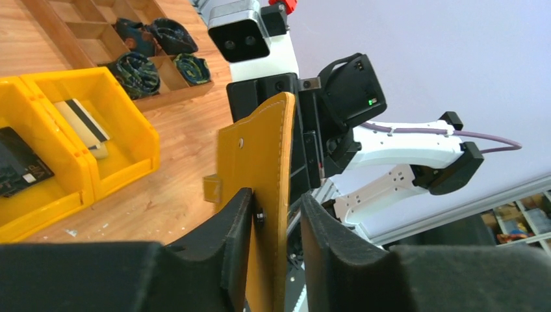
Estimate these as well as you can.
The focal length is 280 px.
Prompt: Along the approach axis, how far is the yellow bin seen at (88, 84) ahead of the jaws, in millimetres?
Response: 290

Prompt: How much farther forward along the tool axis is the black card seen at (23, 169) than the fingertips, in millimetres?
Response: 134

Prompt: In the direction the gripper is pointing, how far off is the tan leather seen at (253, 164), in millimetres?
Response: 9

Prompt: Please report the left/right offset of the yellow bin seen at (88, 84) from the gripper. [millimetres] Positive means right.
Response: -313

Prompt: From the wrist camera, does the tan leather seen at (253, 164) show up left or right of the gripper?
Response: left

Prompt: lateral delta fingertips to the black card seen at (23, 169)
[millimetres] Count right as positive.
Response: -337

